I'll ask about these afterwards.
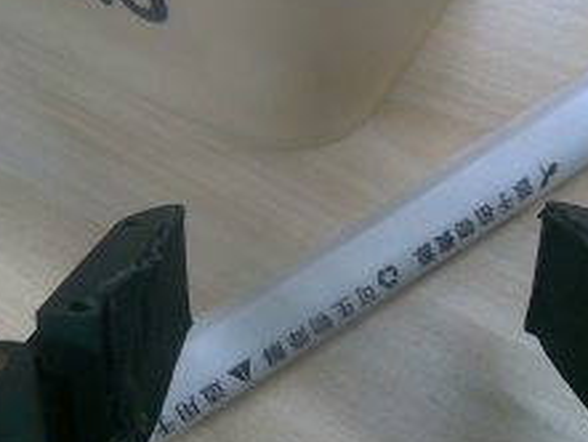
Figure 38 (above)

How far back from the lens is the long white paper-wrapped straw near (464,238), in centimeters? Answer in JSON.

{"value_cm": 13.4}

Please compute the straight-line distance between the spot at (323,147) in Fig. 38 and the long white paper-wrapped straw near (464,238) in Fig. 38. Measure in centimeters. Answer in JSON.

{"value_cm": 4.3}

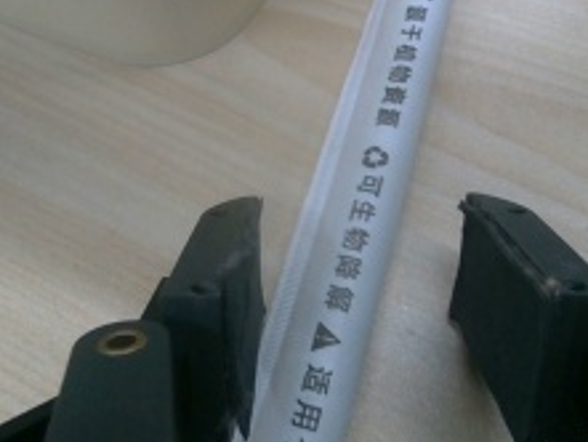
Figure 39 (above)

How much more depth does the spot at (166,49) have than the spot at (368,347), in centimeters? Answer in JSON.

{"value_cm": 2.6}

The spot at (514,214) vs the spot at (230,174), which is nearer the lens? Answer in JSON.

{"value": "spot at (514,214)"}

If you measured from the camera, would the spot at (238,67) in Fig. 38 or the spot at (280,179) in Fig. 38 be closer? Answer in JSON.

{"value": "spot at (238,67) in Fig. 38"}

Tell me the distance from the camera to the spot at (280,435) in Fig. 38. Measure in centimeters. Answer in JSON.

{"value_cm": 12.1}

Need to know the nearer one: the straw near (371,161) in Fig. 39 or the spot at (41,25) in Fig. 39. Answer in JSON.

{"value": "straw near (371,161) in Fig. 39"}

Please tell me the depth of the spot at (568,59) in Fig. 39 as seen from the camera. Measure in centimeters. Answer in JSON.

{"value_cm": 13.2}

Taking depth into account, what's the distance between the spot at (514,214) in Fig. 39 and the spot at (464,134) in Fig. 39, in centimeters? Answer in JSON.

{"value_cm": 4.4}

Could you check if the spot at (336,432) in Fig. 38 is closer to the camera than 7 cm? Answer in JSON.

{"value": false}

